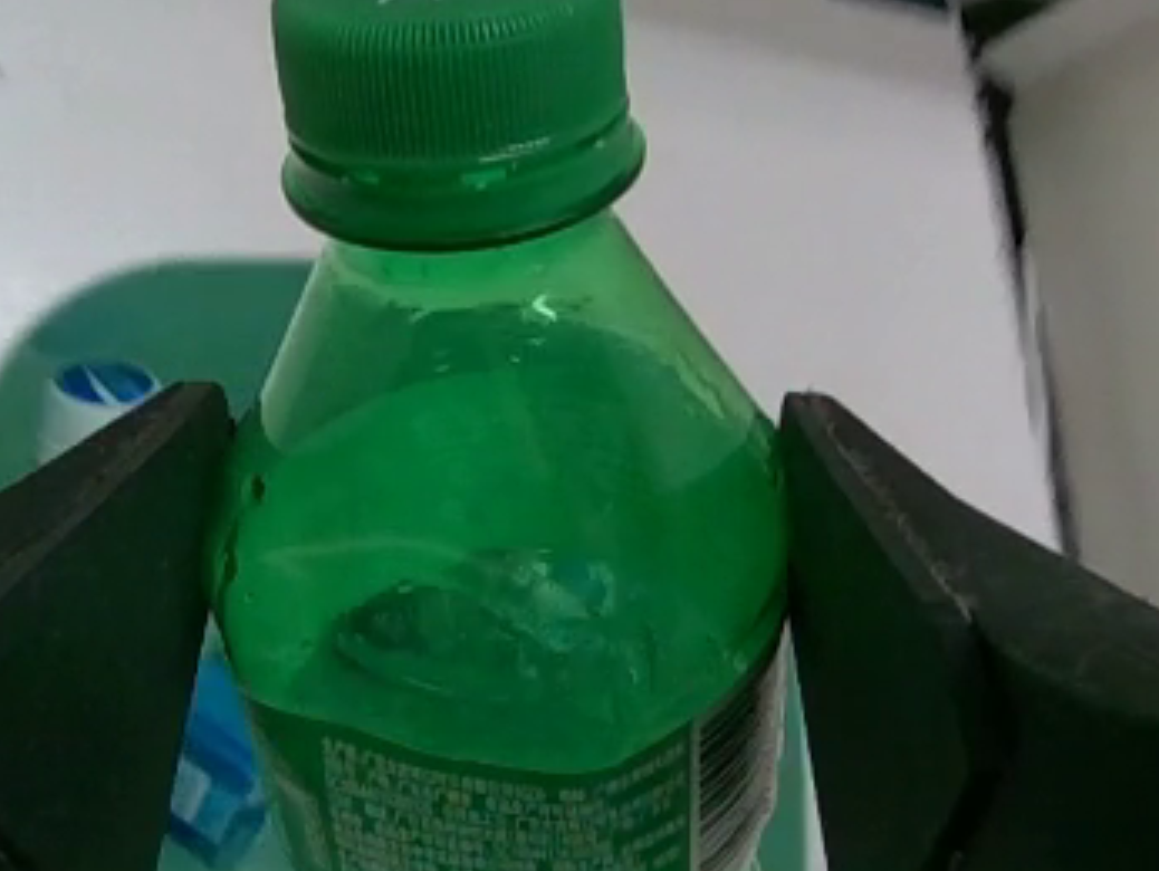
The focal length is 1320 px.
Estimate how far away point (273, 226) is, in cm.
58.2
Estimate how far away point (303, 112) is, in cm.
11.0
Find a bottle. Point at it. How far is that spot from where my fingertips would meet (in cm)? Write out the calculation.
Where the fingertips would meet: pixel (500, 419), depth ~ 14.9 cm
Bottle: pixel (500, 551), depth ~ 11.2 cm
Ahead = object depth - fingertip depth = 11.2 - 14.9 = -3.7 cm
Right of the fingertips ~ 0.1 cm
Down from the fingertips ~ 0.7 cm
Straight-line distance = sqrt(ahead**2 + right**2 + down**2) = sqrt((-3.7)**2 + 0.1**2 + 0.7**2) = 3.8 cm
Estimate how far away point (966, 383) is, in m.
0.767
